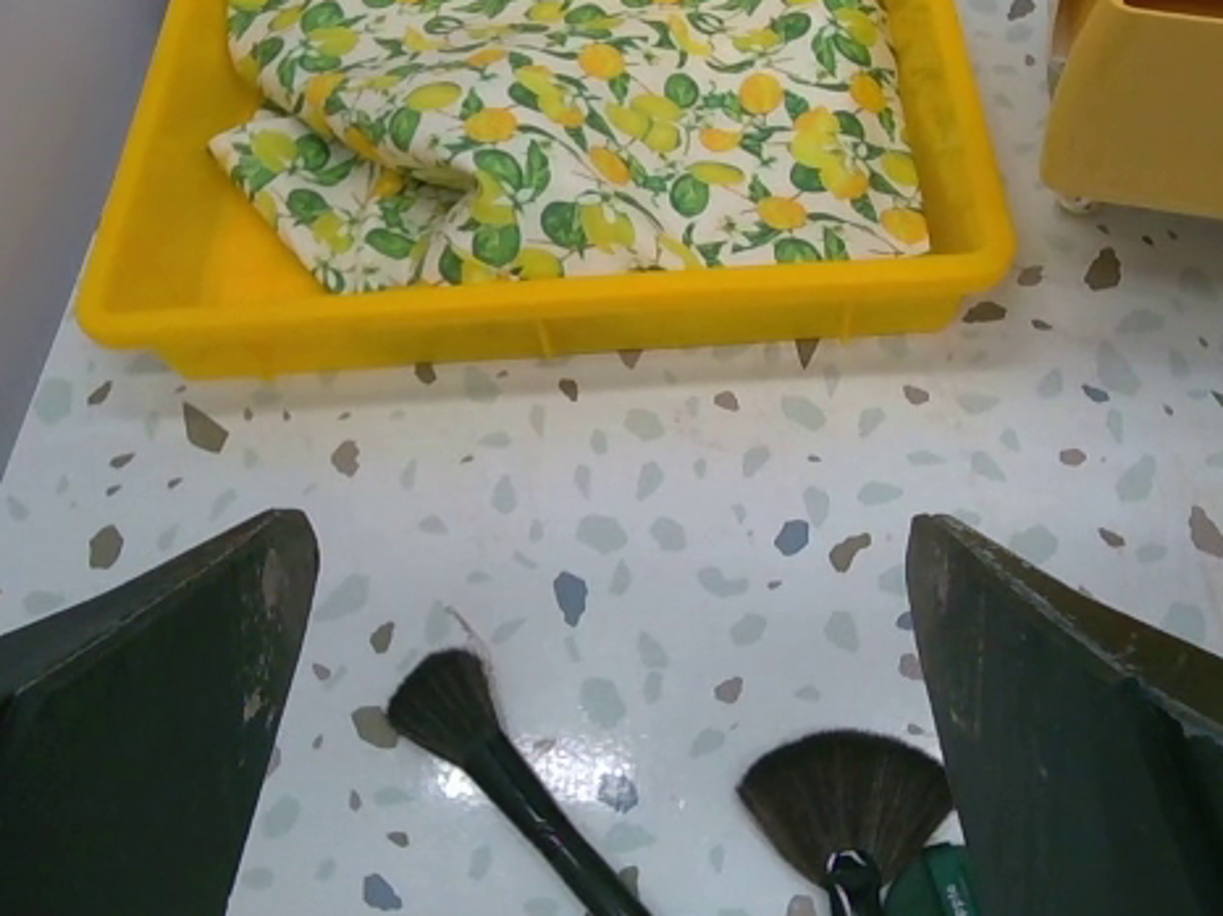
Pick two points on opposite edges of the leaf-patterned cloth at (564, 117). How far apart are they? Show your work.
Real size ≈ 33.0 cm
Endpoints: (213, 140), (896, 96)
Apparent size = sqrt((896 - 213)^2 + (140 - 96)^2) = 684 px
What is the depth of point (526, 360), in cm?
45.1
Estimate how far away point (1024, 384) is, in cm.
42.6
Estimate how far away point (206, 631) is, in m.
0.11
